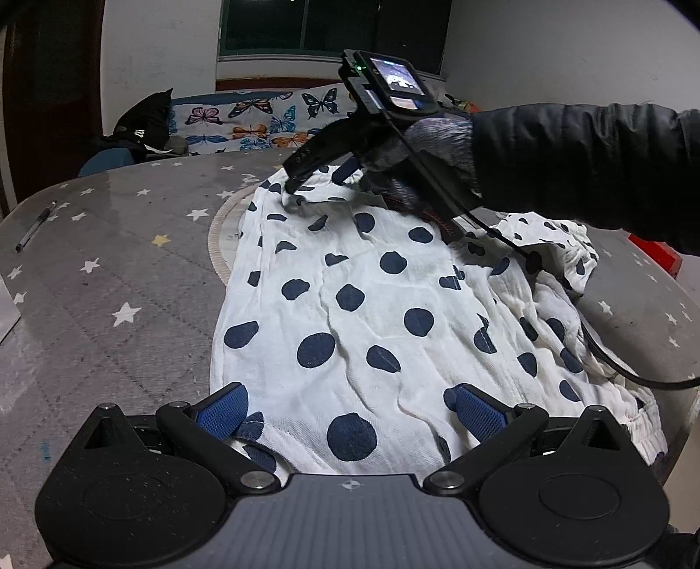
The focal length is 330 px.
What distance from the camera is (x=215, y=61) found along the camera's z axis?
1.449m

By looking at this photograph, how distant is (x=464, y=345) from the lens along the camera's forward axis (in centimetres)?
18.8

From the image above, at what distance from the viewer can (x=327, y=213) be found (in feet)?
1.009

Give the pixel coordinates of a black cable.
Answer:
[613,363]

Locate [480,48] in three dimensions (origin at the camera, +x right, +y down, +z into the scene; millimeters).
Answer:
(1097, -2215, 1975)

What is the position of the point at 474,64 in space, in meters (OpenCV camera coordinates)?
(1.067, -2.116, 2.111)

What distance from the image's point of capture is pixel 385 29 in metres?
2.124

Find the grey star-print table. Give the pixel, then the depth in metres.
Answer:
(123, 263), 0.235 metres

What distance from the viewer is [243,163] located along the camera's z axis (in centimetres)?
46.3

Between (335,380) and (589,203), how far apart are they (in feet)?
0.772

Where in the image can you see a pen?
(35, 226)

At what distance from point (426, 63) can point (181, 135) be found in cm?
239.4

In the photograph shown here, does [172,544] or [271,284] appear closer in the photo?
[172,544]

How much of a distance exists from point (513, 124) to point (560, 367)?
0.192m

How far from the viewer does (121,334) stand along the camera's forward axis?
0.580ft

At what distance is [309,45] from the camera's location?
2.059m

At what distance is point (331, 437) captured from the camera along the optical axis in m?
0.139

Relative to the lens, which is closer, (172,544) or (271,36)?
(172,544)

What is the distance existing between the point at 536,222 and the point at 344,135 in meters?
0.304

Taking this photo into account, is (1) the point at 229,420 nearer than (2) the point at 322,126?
Yes
